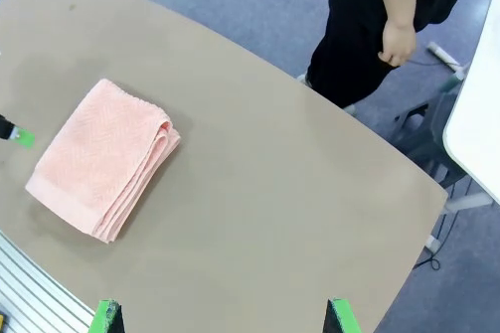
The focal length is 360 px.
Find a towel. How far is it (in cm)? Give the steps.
Pixel: (91, 176)
Edge pixels: (64, 219), (142, 100)
Size in the image = sqrt((142 - 64)**2 + (219 - 100)**2) = 142 px
True size ~ 25.2 cm
Depth = focal length * true size / size in the image = 360 * 25.2 / 142 = 63.9 cm
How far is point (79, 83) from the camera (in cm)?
69.8
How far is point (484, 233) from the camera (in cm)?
149.5
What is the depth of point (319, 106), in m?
0.675
